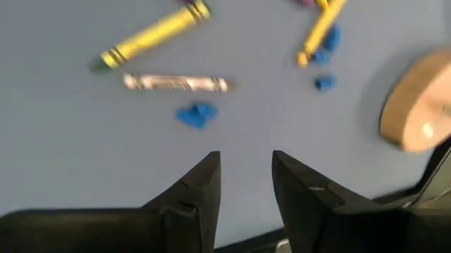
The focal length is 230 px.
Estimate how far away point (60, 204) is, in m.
0.194
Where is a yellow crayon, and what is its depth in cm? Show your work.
Pixel: (174, 24)
Edges: (145, 30), (154, 46)
Size in pixels = sqrt((154 - 145)^2 + (46 - 30)^2) = 18 px
Physical size: about 1.2 cm
Distance from the camera = focal length * physical size / size in pixels = 230 * 1.2 / 18 = 15.3 cm
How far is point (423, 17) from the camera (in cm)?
24.3
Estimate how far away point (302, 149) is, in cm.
27.2
